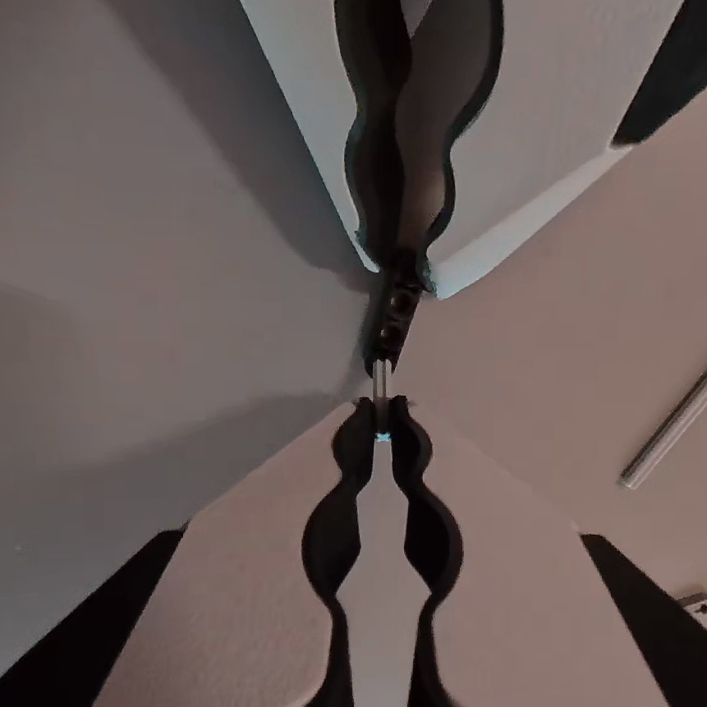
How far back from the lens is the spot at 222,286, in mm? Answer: 164 mm
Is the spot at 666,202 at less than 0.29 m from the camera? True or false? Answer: true
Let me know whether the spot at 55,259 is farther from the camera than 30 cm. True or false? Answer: false
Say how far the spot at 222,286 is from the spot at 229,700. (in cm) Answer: 11.2 cm
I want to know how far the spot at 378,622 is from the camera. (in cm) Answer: 19.9 cm
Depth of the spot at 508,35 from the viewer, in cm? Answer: 9.1 cm
